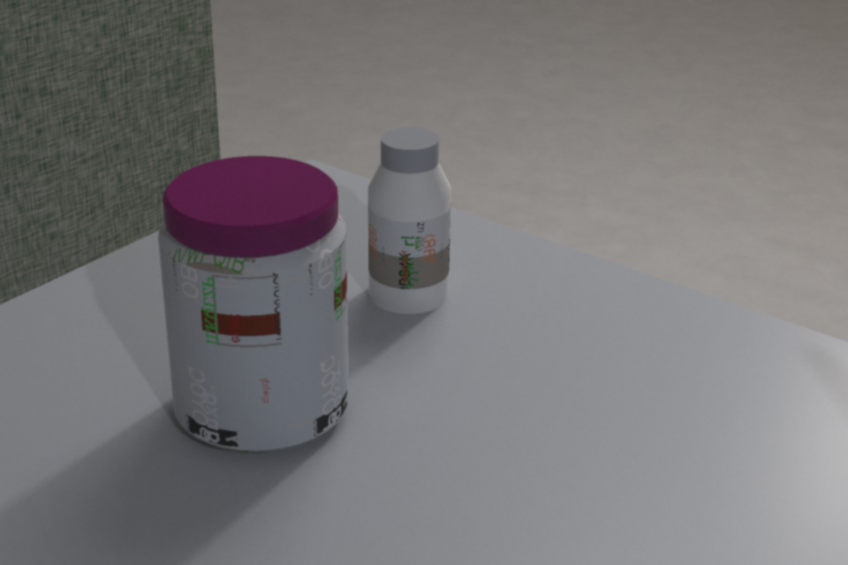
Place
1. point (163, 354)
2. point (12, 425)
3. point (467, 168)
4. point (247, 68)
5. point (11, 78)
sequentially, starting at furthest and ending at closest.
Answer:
point (247, 68) → point (467, 168) → point (11, 78) → point (163, 354) → point (12, 425)

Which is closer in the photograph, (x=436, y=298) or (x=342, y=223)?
(x=342, y=223)

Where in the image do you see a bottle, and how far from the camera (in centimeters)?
[409,224], 69.8 centimeters

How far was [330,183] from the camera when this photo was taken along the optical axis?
1.949ft

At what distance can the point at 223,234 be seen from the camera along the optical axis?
557 millimetres

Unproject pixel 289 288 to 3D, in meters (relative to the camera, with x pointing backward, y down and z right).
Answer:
(-0.570, 0.002, -0.056)

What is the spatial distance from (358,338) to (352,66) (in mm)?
2631

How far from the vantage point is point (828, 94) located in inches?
123.92

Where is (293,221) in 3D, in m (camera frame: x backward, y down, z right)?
(-0.563, -0.025, -0.054)

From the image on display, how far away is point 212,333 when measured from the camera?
57.9 cm

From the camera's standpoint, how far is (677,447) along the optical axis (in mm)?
621

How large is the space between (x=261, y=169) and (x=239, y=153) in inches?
88.10

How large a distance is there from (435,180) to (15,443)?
0.792 ft

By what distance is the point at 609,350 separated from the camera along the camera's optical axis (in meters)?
0.694

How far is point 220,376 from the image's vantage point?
588 millimetres

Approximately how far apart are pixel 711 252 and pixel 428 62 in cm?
109.9

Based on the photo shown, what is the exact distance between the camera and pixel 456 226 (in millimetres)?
815

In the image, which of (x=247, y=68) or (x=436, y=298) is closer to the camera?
(x=436, y=298)
